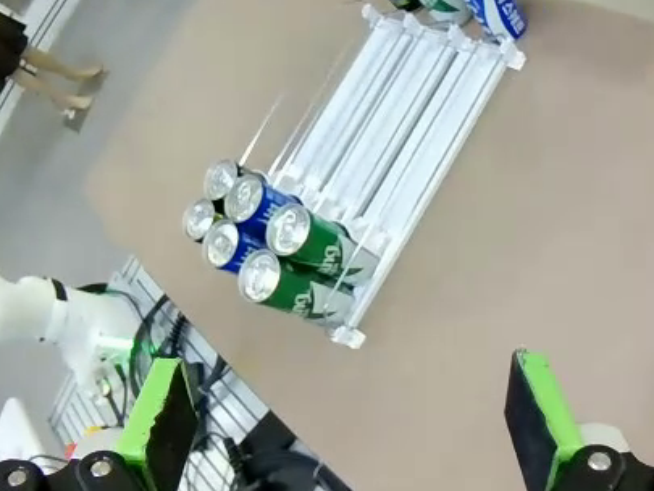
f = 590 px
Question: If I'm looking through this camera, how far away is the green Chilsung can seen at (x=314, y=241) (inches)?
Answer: 21.7 in.

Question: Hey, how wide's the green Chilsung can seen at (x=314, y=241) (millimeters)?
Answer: 51 mm.

